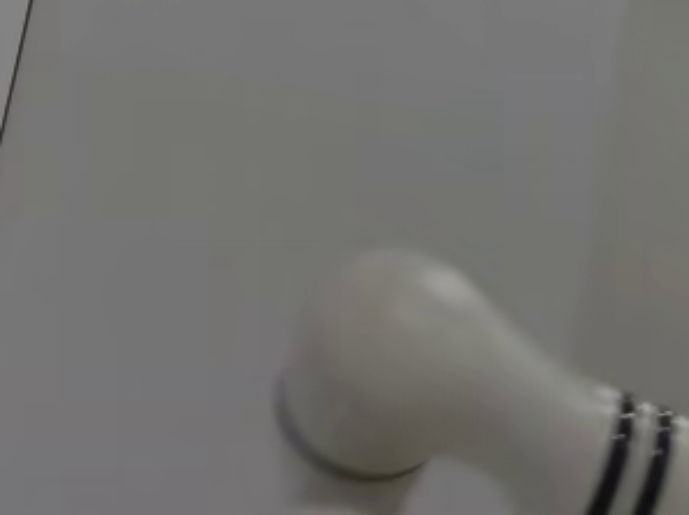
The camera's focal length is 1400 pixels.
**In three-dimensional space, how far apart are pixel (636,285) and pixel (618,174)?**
That's roughly 15.3 centimetres.

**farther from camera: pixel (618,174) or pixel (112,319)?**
Pixel (618,174) is the farther one.

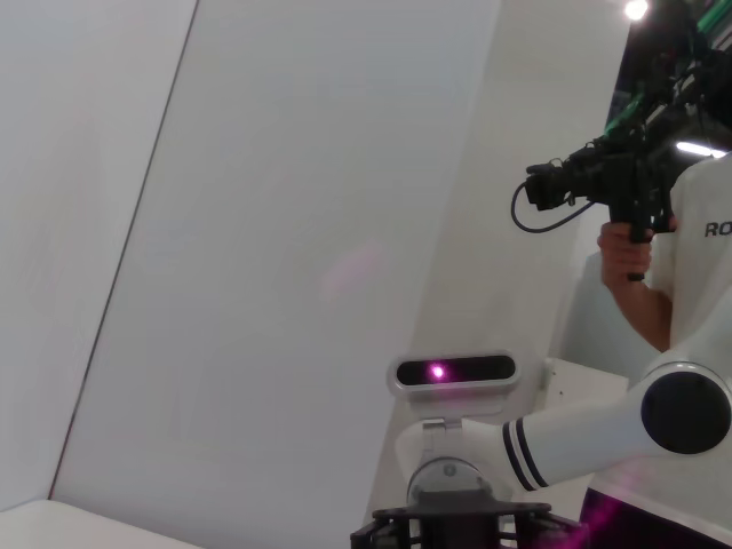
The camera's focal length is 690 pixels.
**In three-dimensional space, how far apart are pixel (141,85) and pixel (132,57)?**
That's roughly 4.4 centimetres.

